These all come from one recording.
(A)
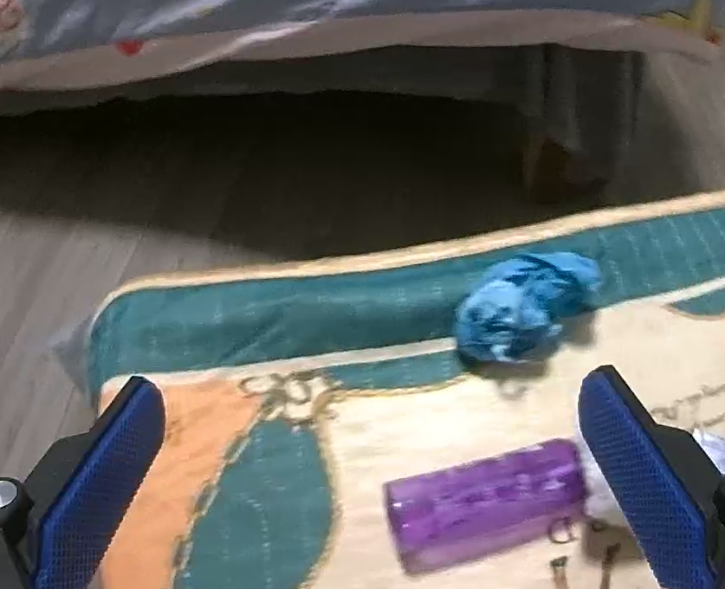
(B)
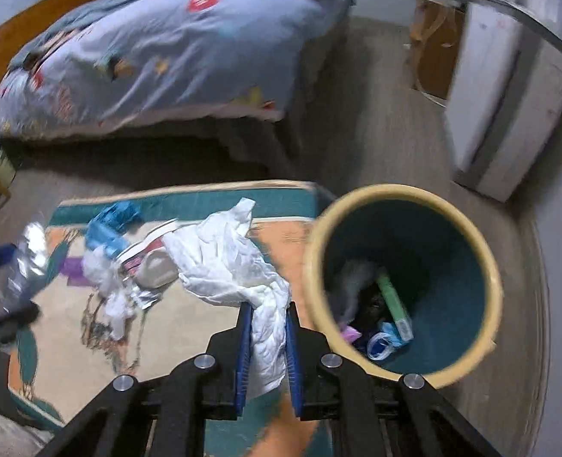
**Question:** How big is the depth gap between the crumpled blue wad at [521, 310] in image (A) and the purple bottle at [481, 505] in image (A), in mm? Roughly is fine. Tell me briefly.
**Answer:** Around 45 mm, I think.

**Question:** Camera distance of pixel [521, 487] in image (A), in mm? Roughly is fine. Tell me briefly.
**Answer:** 204 mm or so.

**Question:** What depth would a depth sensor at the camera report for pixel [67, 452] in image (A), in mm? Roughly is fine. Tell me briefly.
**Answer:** Somewhere near 83 mm.

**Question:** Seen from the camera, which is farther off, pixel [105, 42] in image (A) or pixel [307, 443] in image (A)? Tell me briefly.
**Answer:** Pixel [105, 42] in image (A) is deeper.

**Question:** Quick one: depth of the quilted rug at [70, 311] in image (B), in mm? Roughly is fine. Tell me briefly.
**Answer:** 289 mm, roughly.

